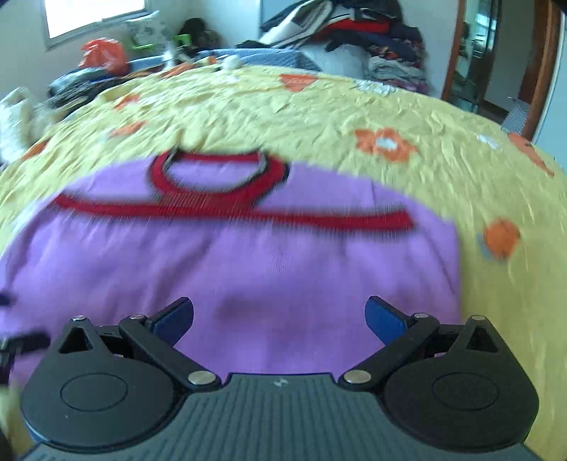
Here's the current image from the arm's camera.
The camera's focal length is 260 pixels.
[request] camera distance: the spot at 327,355 less than the yellow bedspread seen at 319,106? Write 1 for yes and 0 for no.
[reply] 1
[request] When you look at this picture and think about how far things are from the camera, which would you say is nearer, the spot at 196,270 or the spot at 170,100?
[reply] spot at 196,270
[request] Depth reading at the spot at 154,189? Measure in inches.
[reply] 10.5
[request] From where this photo was taken, how far away is the spot at 388,230? Measure in inches.
[reply] 8.9
[request] Depth order question: does the spot at 132,221 come after the spot at 227,304 going away from the camera? Write 1 for yes and 0 for no.
[reply] 1
[request] Estimate how far the yellow bedspread seen at 319,106 lies from the spot at 132,221 in the physical scene. Measure in inches.
[reply] 14.6
